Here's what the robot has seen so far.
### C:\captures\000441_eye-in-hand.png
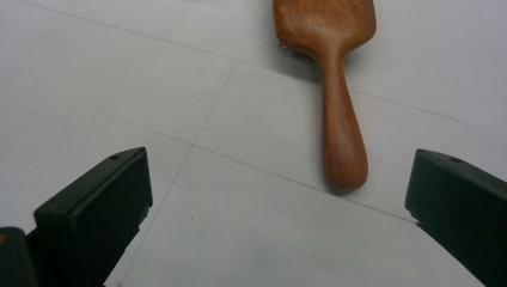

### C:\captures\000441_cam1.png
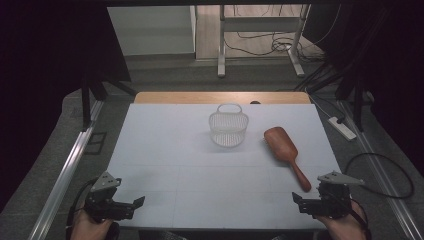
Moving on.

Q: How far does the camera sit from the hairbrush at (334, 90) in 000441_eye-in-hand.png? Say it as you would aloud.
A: Seven inches
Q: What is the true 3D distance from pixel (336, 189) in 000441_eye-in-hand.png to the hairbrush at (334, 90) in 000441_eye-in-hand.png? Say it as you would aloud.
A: Three inches
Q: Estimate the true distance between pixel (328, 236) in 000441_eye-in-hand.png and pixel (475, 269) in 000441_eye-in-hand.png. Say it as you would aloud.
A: Four inches
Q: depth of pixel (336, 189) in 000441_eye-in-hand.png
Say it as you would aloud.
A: Seven inches
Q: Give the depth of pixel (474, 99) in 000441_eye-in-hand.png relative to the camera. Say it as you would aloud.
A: Eight inches
